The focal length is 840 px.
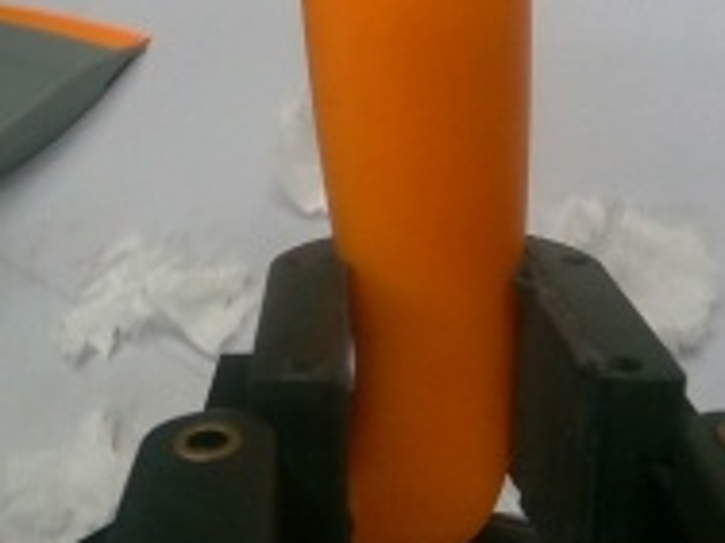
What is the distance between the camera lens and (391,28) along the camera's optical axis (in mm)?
83

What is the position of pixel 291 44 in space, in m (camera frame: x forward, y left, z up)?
(0.386, 0.033, 0.105)

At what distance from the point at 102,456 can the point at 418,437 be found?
24.4 centimetres

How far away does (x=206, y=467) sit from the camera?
0.222 feet

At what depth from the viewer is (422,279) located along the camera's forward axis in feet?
0.298

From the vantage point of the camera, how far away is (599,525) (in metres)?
0.078

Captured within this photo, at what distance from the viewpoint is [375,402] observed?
0.316 feet

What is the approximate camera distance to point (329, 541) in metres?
0.078

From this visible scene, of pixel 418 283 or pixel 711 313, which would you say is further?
pixel 711 313

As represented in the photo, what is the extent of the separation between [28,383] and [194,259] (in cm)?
8.8

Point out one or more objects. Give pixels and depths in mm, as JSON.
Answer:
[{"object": "handle", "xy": [414, 148], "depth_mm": 86}]

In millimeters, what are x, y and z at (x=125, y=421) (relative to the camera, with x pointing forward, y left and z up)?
(315, 89, -56)

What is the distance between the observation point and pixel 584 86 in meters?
0.299

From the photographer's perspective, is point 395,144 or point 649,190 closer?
point 395,144

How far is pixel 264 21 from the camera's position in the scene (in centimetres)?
40.5

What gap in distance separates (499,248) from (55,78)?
0.424 m

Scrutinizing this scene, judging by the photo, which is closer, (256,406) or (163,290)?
(256,406)

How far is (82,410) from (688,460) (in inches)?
11.58
